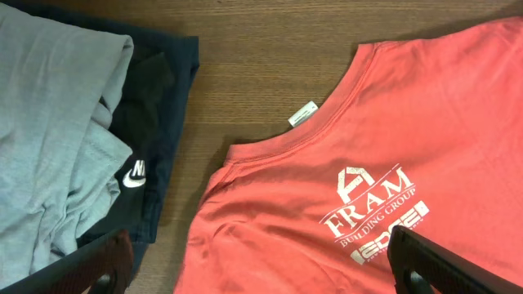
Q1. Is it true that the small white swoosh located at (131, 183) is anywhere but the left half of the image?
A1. no

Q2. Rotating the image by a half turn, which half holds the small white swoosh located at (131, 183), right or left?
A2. right

